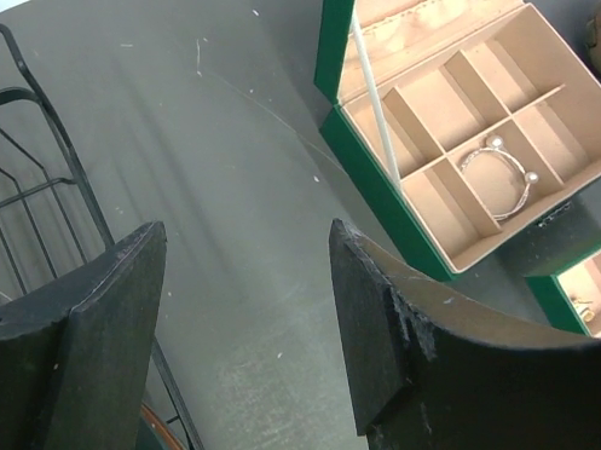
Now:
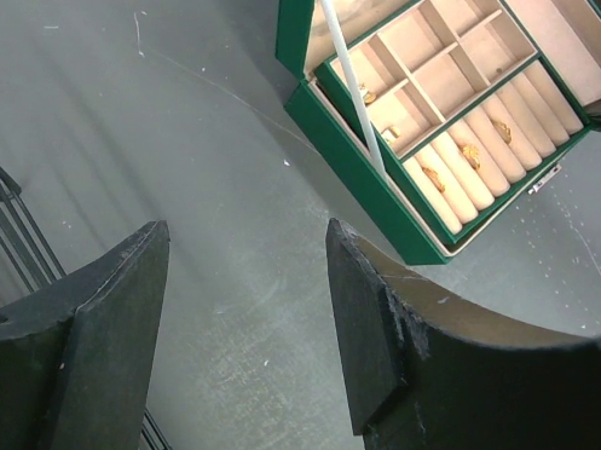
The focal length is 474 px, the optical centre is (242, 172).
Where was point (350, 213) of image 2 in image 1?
[368, 227]
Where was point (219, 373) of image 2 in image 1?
[236, 358]
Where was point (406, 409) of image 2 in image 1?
on the gripper
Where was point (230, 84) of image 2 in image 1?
[273, 105]
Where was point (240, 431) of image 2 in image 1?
[249, 414]
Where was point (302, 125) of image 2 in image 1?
[334, 147]
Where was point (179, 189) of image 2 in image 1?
[219, 191]
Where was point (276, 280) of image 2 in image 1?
[296, 281]
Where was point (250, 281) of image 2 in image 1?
[273, 279]
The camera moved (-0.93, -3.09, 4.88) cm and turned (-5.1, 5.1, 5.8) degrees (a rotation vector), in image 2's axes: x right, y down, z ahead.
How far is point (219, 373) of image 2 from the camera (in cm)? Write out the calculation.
Same point in image 1: (236, 358)
Lens distortion: small
With the camera's turn undone = (236, 358) rotated by (5.1, -5.1, -5.8) degrees = (211, 313)
Parallax in y = 313 - 373 = -60 px
Pixels from centre = 313 - 172 = 141 px
Depth = (focal length · move down - pixels from centre · move ahead) / parallax = (474 · (-3.09) - 141 · 4.88) / (-60) = (-1464.66 - 688.08) / (-60) = -2152.74 / (-60) = 35.9 cm
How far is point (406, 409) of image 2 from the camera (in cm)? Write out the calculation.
Same point in image 1: it moves with the camera, so can't triangulate
Depth by eye ≈ 7.3 cm
